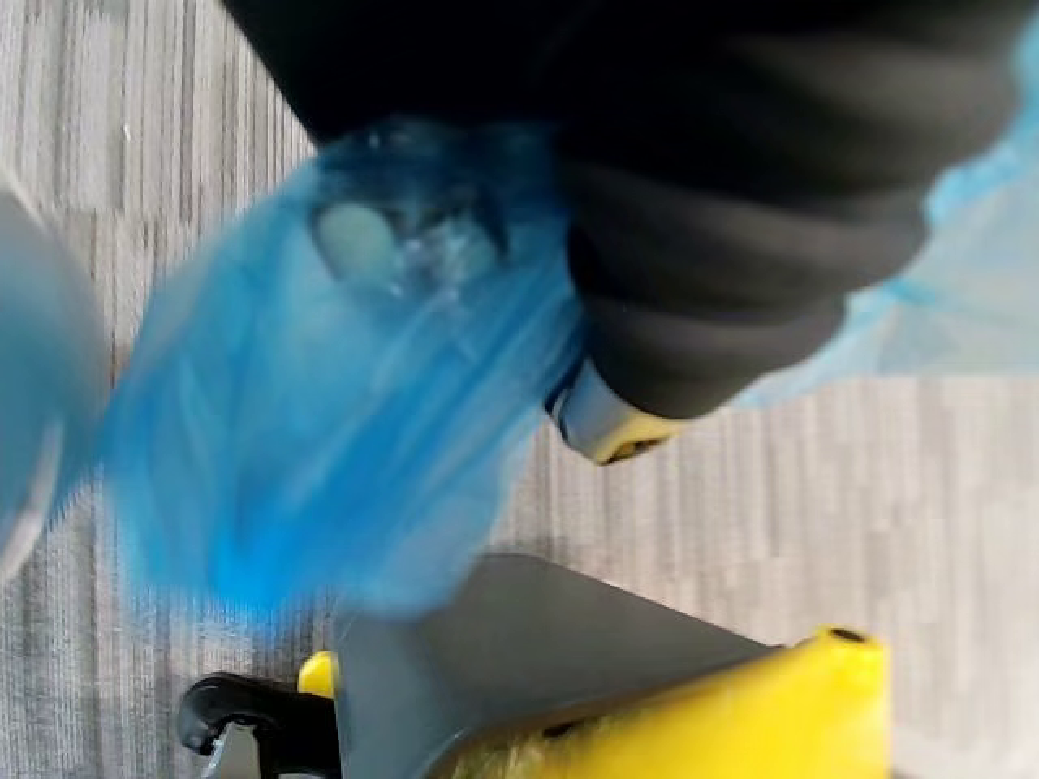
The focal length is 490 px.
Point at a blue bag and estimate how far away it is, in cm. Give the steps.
Position in the image: (341, 377)
Endpoints: (135, 353), (561, 378)
Span in the image = sqrt((561 - 135)**2 + (378 - 353)**2) = 427 px
True span ~ 8.3 cm
Depth = focal length * true span / span in the image = 490 * 8.3 / 427 = 9.5 cm
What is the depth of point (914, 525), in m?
1.27
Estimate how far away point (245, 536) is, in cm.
10.1
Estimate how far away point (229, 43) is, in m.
0.55
